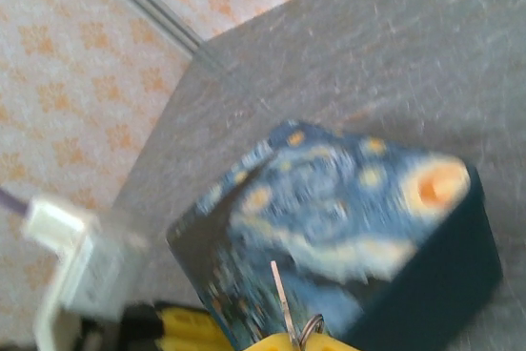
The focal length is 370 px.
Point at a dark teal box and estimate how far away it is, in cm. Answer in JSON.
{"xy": [372, 225], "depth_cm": 16.8}
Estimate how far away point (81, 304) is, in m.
0.16
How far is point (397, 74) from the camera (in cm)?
33.9
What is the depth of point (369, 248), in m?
0.16
